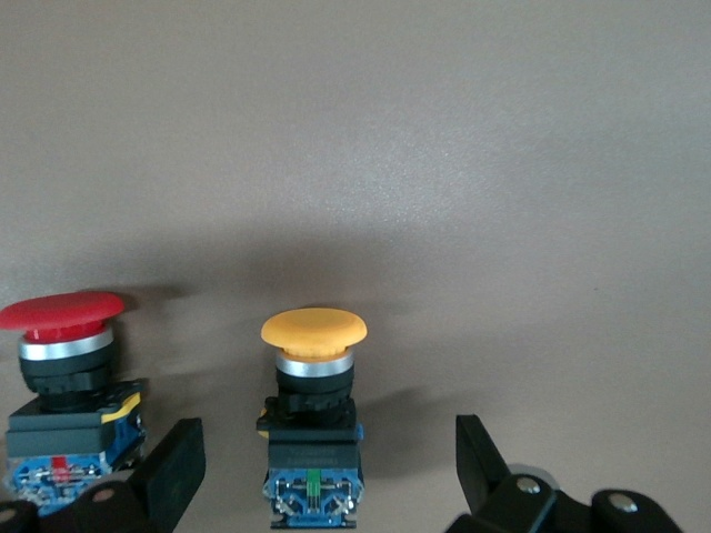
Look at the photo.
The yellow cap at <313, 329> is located 3.8 centimeters from the end effector's fingertips.
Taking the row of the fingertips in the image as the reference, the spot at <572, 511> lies below it.
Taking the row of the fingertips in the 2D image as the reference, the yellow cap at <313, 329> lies above it.
